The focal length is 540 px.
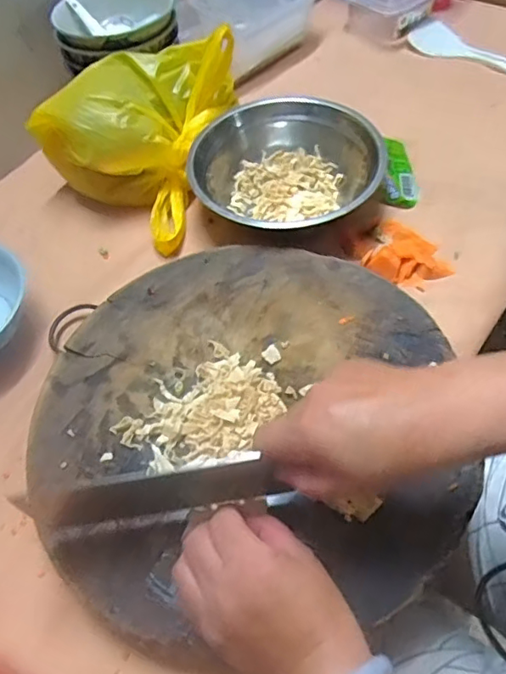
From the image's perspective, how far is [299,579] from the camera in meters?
0.32

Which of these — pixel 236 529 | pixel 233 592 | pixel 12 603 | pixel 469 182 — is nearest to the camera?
pixel 233 592

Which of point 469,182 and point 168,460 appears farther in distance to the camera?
point 469,182

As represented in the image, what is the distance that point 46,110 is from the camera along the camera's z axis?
0.58m

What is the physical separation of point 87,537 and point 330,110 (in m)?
0.51

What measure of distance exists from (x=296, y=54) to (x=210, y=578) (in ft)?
2.40

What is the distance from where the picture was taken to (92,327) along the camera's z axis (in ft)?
1.68

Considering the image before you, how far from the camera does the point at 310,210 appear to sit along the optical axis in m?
0.61

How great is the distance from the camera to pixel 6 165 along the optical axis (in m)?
0.79

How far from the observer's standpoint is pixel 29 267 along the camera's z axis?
0.65m

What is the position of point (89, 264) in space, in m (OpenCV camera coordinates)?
(-0.191, -0.085, 0.628)

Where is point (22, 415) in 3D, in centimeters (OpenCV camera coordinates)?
(-22.0, 7.5, 51.3)

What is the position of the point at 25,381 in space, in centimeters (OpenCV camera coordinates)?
(-22.5, 4.4, 53.1)

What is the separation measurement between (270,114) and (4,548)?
0.53 m

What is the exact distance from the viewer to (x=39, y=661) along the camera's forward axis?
1.283ft

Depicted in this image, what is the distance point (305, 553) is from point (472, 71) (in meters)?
0.71

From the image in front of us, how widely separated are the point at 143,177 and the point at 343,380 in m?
0.42

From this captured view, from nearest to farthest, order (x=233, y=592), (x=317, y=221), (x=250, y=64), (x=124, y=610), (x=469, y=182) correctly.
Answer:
(x=233, y=592), (x=124, y=610), (x=317, y=221), (x=469, y=182), (x=250, y=64)

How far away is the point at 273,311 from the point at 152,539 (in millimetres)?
222

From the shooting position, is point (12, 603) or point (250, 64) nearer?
point (12, 603)

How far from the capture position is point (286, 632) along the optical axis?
0.30 meters

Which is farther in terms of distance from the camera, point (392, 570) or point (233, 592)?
point (392, 570)

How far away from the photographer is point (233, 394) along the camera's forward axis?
437 millimetres
